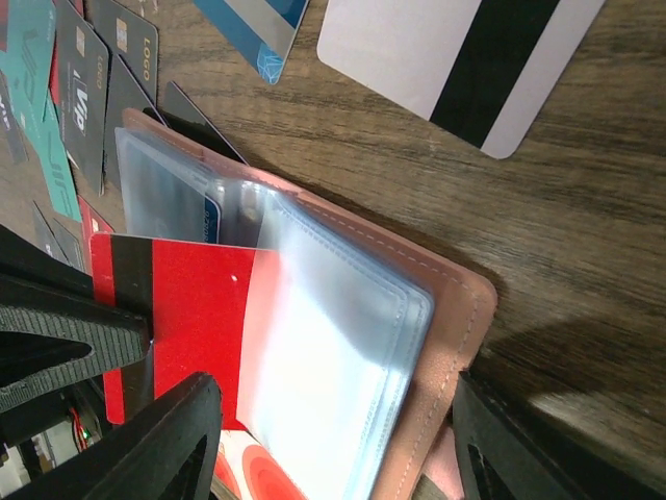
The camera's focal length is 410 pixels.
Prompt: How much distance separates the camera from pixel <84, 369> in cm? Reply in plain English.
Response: The distance between the lens and pixel <84, 369> is 12.5 cm.

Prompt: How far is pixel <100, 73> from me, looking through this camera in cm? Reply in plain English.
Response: Looking through the camera, pixel <100, 73> is about 18.1 cm away.

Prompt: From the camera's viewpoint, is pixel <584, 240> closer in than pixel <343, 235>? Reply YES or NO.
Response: YES

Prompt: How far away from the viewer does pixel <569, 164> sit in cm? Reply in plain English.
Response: The distance between the camera and pixel <569, 164> comes out to 6.9 cm.

